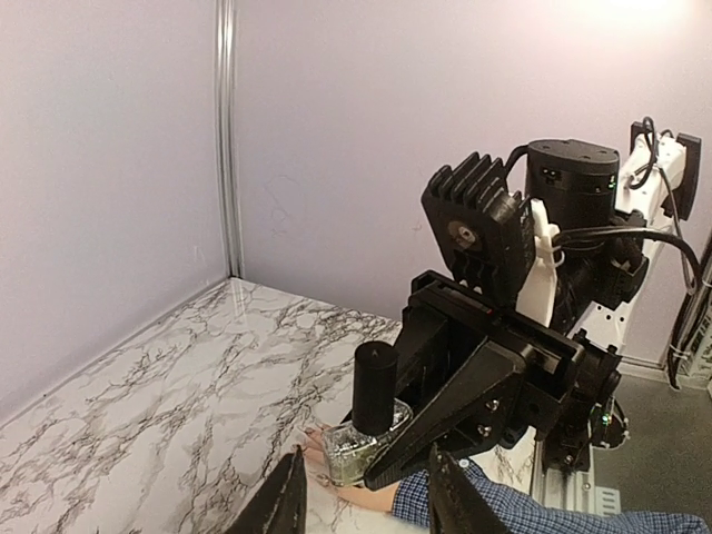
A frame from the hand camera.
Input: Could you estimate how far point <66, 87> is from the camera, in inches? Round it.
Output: 16 in
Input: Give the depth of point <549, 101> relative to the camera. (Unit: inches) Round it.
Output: 20 in
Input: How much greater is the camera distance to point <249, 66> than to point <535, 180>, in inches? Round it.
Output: 20 in
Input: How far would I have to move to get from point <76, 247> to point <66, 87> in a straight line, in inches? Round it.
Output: 11 in
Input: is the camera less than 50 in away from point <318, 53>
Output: yes
